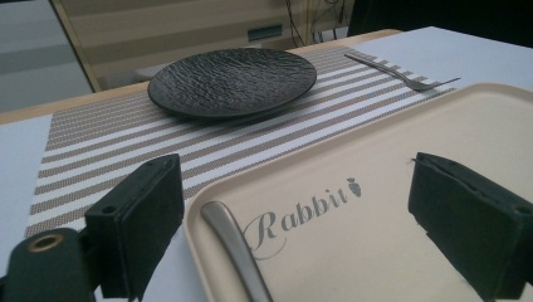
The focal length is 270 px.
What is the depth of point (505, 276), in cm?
6.3
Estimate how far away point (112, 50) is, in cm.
122.8
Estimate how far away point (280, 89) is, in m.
0.328
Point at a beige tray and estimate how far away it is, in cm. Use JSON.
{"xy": [357, 254], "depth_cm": 16.4}
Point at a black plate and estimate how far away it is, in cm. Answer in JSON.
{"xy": [226, 83], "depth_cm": 35.4}
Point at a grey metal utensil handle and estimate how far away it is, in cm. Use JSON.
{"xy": [215, 212], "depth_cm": 18.9}
